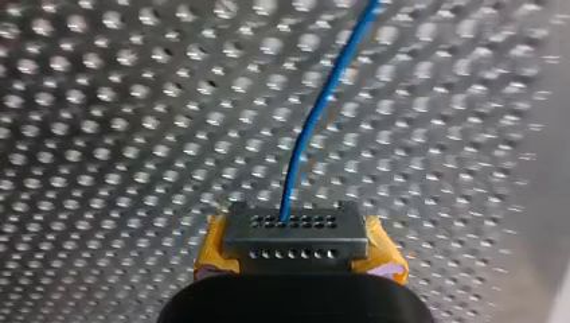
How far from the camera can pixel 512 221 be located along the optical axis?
0.271m

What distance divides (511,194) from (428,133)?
0.240 ft

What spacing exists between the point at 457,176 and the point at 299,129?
0.341 feet

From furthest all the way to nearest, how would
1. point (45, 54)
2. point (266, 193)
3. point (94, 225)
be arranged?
point (94, 225) → point (266, 193) → point (45, 54)

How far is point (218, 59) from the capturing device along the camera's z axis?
220 mm

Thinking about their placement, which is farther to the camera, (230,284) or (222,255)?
(222,255)

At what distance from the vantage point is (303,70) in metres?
0.220

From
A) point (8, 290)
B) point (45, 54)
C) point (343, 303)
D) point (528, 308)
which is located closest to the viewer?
point (343, 303)

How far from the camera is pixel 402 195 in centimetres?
26.5

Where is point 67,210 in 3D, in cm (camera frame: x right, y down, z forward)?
(-15.8, 2.7, 29.3)

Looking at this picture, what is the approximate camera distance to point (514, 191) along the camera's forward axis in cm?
25.7

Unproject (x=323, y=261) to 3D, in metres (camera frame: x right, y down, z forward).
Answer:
(0.010, 0.025, 0.115)

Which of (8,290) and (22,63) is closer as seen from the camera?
(22,63)

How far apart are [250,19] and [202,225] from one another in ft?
0.495

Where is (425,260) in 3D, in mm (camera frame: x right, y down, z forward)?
(102, 64, 298)

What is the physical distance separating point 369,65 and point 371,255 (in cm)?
13.0

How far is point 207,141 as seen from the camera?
251mm

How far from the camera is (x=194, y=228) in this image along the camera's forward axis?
11.62 inches

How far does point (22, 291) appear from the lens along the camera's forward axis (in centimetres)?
35.4

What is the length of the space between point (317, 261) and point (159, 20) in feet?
0.523

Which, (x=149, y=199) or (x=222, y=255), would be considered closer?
(x=222, y=255)

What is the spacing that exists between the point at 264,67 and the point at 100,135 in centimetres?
11.4

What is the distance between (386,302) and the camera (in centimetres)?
7.8
